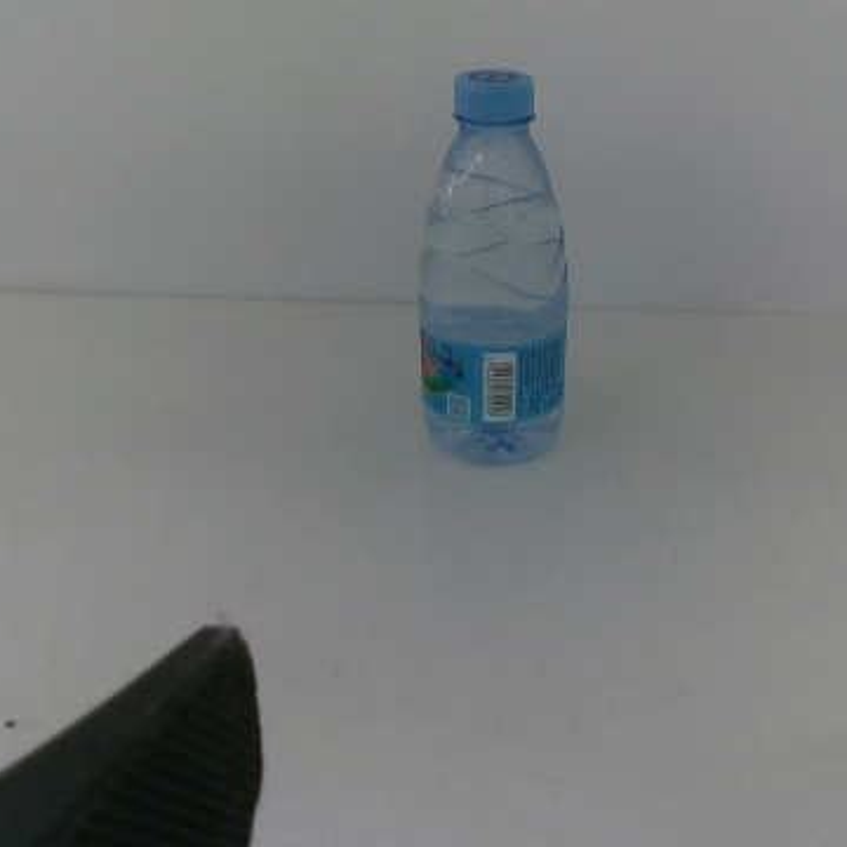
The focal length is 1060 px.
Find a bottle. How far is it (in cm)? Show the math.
Pixel: (492, 297)
Edges: (492, 71), (492, 462)
Size in the image = 462 - 71 = 391 px
Physical size ~ 16.5 cm
Depth = focal length * physical size / size in the image = 1060 * 16.5 / 391 = 44.7 cm
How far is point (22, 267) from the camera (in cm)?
63.4
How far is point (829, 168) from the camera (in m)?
0.59
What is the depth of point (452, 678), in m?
0.36
